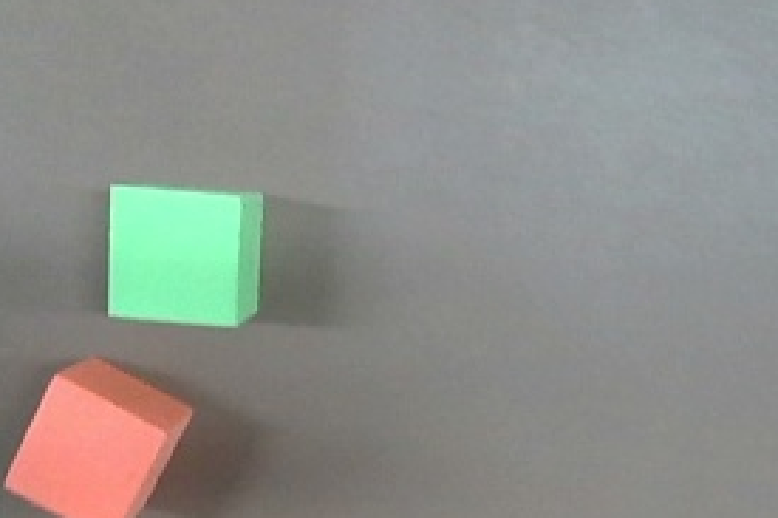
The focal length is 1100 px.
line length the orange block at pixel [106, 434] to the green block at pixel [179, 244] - 98mm
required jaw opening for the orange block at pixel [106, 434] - 64mm
